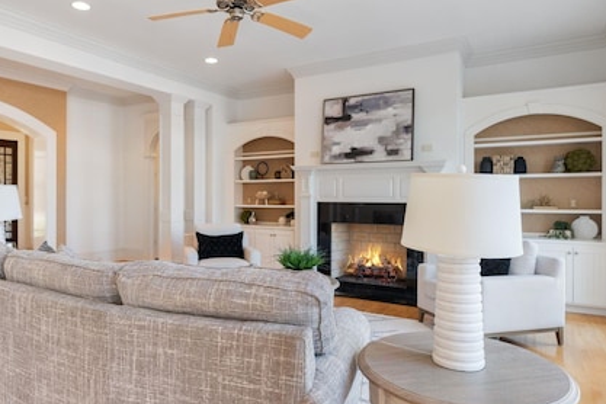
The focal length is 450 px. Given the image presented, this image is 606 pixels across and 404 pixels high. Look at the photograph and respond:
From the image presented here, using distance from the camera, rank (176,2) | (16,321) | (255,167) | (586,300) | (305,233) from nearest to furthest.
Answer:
(16,321), (176,2), (586,300), (305,233), (255,167)

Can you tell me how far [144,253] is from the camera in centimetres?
784

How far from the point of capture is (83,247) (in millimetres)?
7121

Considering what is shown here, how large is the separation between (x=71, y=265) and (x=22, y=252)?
57 cm

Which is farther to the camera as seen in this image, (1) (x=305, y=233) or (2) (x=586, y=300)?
(1) (x=305, y=233)

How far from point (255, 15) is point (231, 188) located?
13.0 ft

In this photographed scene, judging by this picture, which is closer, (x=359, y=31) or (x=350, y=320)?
(x=350, y=320)

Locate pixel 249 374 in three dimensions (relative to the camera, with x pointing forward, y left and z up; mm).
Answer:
(1305, 164, -515)

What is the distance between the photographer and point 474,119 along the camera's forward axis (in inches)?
211

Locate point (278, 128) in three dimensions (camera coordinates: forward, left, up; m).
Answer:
(6.61, 0.39, 1.08)

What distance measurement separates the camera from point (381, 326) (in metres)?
4.13

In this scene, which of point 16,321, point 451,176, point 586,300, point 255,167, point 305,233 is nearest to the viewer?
point 451,176

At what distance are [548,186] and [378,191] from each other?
1.90 meters

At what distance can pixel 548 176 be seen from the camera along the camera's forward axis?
5.10m

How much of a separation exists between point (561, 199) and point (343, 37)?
3.06m

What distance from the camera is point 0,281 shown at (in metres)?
1.96

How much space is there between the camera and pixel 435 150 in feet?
17.2

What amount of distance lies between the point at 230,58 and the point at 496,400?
506 centimetres

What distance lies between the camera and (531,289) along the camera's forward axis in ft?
12.0

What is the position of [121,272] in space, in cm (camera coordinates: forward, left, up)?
(162, 69, -27)

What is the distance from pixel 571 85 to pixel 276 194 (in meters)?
4.02

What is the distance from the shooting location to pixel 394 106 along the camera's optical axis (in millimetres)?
5378

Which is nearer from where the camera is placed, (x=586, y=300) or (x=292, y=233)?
(x=586, y=300)
